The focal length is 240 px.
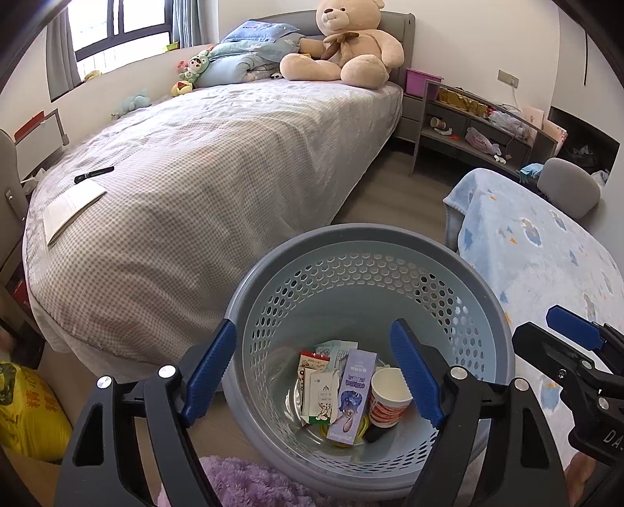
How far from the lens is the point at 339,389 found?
32.9 cm

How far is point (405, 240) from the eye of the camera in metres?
0.259

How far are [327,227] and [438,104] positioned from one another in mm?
1528

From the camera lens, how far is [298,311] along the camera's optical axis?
0.301 m

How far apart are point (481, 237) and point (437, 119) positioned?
1.253 metres

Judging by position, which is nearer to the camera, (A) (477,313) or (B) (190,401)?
(B) (190,401)

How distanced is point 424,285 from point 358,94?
0.815 meters

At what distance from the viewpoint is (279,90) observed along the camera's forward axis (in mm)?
706

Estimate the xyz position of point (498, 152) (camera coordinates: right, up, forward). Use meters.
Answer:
(1.027, 0.633, 0.920)

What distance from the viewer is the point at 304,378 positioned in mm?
339

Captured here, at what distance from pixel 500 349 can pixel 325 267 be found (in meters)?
0.215

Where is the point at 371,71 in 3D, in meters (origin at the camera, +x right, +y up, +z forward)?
(0.255, 0.858, 0.772)

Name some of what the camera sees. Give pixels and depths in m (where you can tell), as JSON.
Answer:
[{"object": "purple rug", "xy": [254, 484]}, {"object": "paper cup", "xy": [390, 394], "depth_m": 0.287}, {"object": "cluttered grey shelf", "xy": [468, 125], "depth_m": 1.094}, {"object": "white wrapper", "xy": [322, 398], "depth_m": 0.313}, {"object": "paper sheet", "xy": [74, 207]}, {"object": "yellow bag", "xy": [23, 410]}]

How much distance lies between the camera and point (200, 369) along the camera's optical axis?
7.5 centimetres

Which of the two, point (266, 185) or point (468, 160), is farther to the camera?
point (468, 160)

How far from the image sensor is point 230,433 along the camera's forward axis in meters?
0.457

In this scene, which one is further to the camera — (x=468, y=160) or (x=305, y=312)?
(x=468, y=160)

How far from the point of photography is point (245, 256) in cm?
44.1
